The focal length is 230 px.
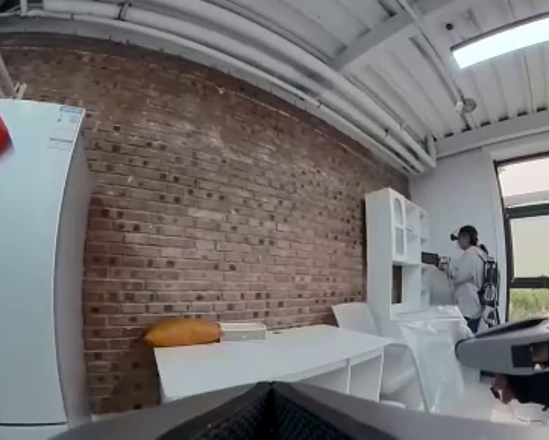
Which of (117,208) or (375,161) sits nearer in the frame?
(117,208)

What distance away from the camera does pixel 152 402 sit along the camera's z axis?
0.883 metres

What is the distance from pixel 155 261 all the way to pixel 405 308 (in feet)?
7.842

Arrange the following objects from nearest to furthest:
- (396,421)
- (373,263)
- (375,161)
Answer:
(396,421) < (373,263) < (375,161)

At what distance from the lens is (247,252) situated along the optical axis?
143.9 centimetres

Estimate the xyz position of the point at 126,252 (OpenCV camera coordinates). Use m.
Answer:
(-0.744, 0.137, 1.035)

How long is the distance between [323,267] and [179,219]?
1165mm

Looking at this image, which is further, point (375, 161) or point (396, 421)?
point (375, 161)

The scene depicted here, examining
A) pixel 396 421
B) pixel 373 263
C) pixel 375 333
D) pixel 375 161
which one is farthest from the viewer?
pixel 375 161

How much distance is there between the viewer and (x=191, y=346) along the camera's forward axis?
946mm

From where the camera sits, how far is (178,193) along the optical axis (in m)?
1.264

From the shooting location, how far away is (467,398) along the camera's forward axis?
13.1 cm

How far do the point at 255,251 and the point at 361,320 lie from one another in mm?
1090

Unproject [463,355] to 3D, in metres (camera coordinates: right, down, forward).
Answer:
(0.173, 0.113, 0.147)

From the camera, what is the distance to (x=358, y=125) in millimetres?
2297

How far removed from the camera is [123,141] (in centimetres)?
114.5

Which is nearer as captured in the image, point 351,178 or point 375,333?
point 375,333

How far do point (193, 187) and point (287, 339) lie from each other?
3.418 ft

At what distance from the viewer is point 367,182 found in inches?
98.24

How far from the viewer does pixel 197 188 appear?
1.340 m

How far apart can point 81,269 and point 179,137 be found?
913 millimetres

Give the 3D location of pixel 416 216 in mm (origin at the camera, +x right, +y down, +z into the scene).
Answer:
(1626, -99, 2436)

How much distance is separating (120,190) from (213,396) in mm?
1289
